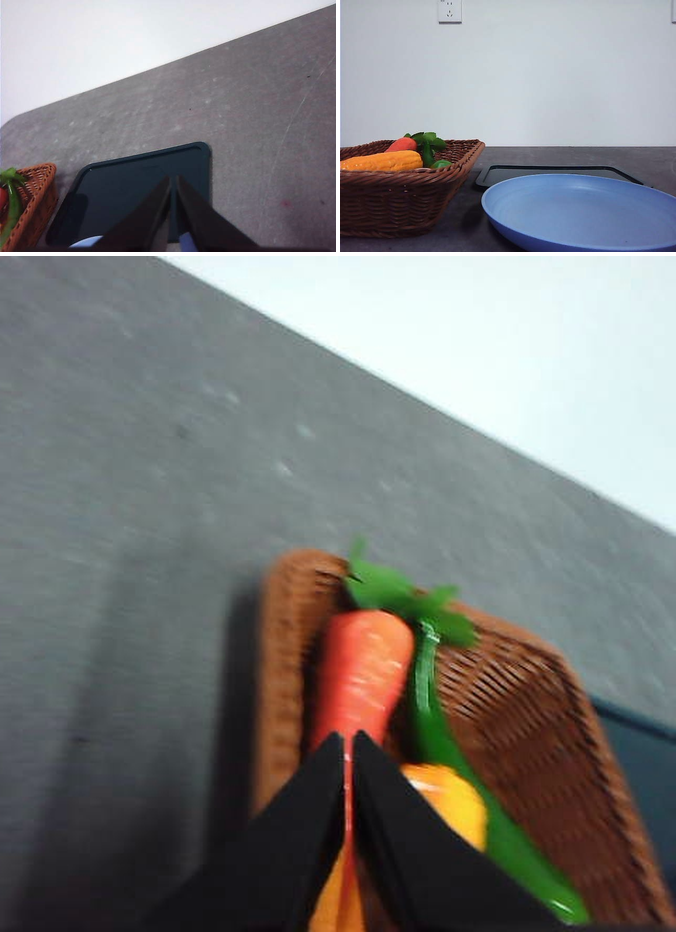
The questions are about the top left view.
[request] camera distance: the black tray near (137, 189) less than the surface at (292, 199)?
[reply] Nope
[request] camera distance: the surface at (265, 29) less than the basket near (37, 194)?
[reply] Nope
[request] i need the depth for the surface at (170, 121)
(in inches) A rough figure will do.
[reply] It's roughly 19 inches from the lens.
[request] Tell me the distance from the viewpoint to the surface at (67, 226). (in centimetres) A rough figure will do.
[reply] Approximately 38 centimetres.
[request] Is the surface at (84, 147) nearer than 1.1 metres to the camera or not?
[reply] Yep
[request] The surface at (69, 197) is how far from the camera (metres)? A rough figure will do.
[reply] Estimated at 0.43 metres.
